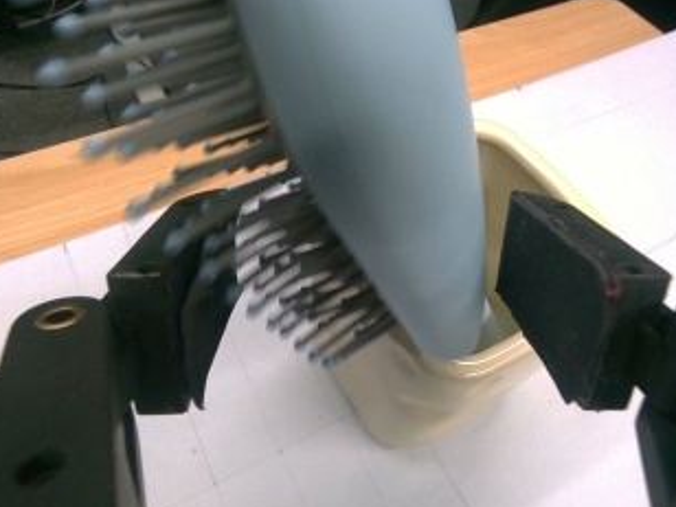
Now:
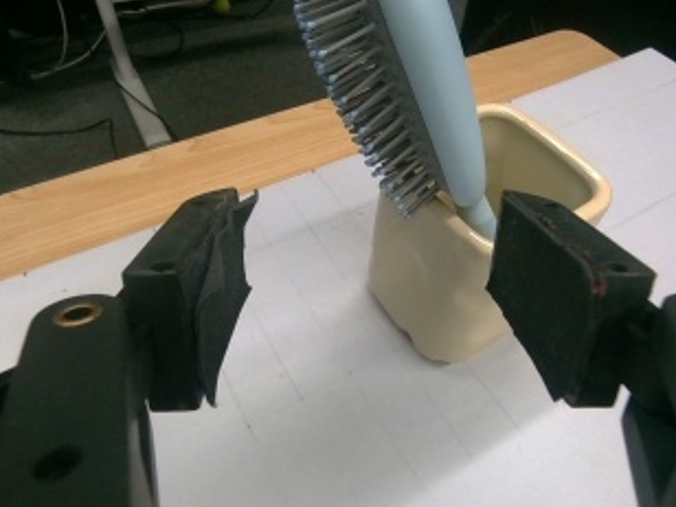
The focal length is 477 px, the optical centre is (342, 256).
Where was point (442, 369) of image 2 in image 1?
[397, 451]
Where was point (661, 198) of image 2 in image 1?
out of view
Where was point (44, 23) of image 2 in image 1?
out of view
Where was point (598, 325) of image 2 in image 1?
on the gripper
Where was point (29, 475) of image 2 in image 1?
on the gripper
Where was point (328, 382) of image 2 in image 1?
[251, 463]
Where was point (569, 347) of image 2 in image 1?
on the gripper
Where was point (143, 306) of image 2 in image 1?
on the gripper
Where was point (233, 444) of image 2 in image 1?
out of view
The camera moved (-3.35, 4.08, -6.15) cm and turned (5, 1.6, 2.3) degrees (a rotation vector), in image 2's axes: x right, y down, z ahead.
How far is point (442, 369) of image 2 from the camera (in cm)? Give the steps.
In image 1: (397, 451)
Lens distortion: small
With the camera's turn undone = (397, 451) rotated by (-5, -1.6, -2.3) degrees = (394, 499)
Disparity in y = 499 − 369 = 130 px
Pixels from centre = 499 − 256 = 243 px
Depth = (focal length × move down − pixels from centre × move ahead) ÷ disparity = (477 × 4.08 − 243 × (-6.15)) ÷ 130 = (1946.16 − (-1494.45)) ÷ 130 = 3440.61 ÷ 130 = 26.5 cm
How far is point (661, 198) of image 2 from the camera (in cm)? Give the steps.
In image 1: out of view, so can't triangulate
Depth ≈ 36.2 cm
